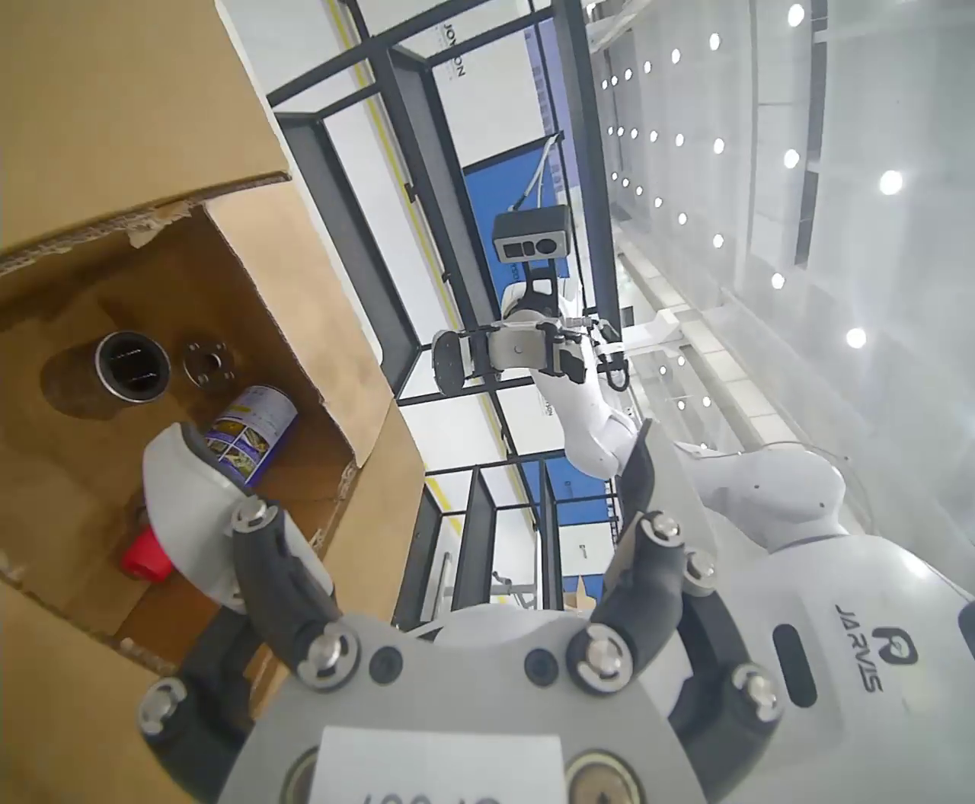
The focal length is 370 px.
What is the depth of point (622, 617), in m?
0.062
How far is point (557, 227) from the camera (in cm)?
30.3
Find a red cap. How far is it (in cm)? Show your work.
Pixel: (146, 558)
Endpoints: (131, 544), (172, 571)
Apparent size = √((172 - 131)² + (571 - 544)²) = 49 px
Real size ≈ 3.4 cm
Distance from the camera = focal length · real size / apparent size = 370 · 3.4 / 49 = 25.7 cm
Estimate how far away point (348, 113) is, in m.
2.185
